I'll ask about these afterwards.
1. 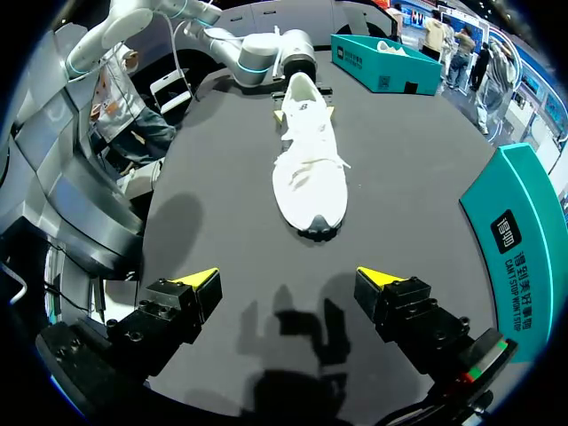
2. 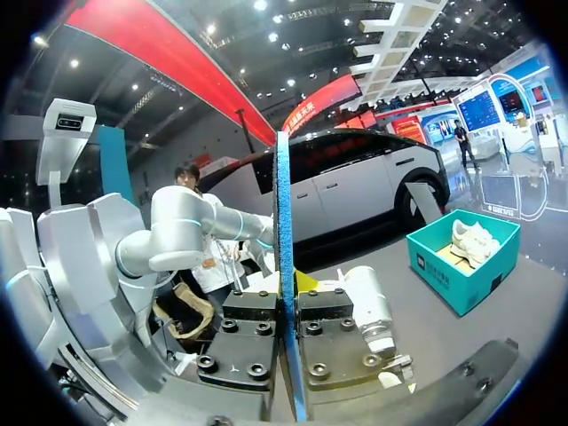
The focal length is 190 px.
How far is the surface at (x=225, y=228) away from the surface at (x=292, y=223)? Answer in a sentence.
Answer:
From the surface at (x=225, y=228) to the surface at (x=292, y=223) it is 2.138 m.
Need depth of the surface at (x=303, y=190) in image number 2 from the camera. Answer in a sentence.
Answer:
The camera is separated from the surface at (x=303, y=190) in image number 2 by 2.534 m.
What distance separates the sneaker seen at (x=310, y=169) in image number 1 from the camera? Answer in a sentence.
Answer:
The sneaker seen at (x=310, y=169) in image number 1 has a depth from the camera of 0.234 m.
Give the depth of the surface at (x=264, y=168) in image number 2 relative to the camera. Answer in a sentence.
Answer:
The z-distance from the camera to the surface at (x=264, y=168) in image number 2 is 2.673 m.
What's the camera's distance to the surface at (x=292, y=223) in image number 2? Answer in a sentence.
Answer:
The camera is separated from the surface at (x=292, y=223) in image number 2 by 2.609 m.
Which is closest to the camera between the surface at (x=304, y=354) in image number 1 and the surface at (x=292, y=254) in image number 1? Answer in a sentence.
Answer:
Of the surface at (x=304, y=354) in image number 1 and the surface at (x=292, y=254) in image number 1, nearest the camera position is the surface at (x=304, y=354) in image number 1.
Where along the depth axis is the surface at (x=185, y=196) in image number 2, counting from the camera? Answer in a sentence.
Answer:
The distance between the camera and the surface at (x=185, y=196) in image number 2 comes out to 0.379 m.
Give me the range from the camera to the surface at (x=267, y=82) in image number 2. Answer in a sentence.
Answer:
The image puts the surface at (x=267, y=82) in image number 2 at a depth of 5.453 m.
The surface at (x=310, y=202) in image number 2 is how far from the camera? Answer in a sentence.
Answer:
From the lens, the surface at (x=310, y=202) in image number 2 is about 2.542 m away.
